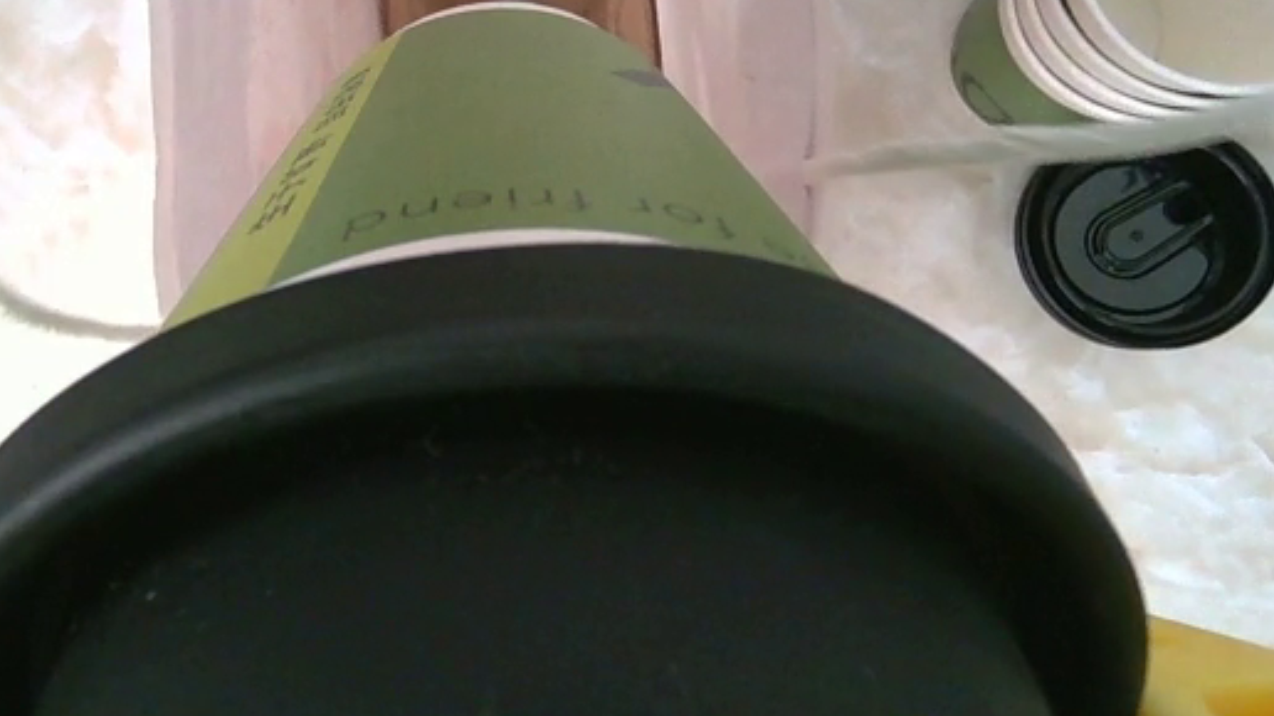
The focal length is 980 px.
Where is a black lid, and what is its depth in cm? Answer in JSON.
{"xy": [1151, 253], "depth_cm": 38.0}
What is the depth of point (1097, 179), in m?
0.385
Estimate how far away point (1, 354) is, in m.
0.455
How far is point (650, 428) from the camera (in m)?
0.062
